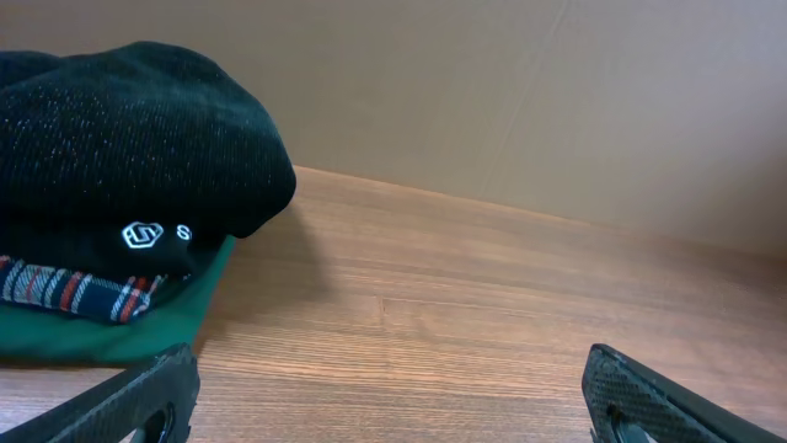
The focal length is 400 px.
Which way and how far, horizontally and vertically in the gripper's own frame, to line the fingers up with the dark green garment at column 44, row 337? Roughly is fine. 21 cm to the left / 10 cm down
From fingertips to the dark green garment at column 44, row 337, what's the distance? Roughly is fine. 26 cm
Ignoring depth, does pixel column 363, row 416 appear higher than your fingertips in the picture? no
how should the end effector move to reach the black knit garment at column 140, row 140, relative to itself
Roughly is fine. 16 cm to the left / 1 cm up / 17 cm forward
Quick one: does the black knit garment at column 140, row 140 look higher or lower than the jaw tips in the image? higher
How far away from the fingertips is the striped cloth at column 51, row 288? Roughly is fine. 25 cm
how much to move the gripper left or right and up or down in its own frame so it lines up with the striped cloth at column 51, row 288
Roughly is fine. 21 cm to the left / 7 cm down
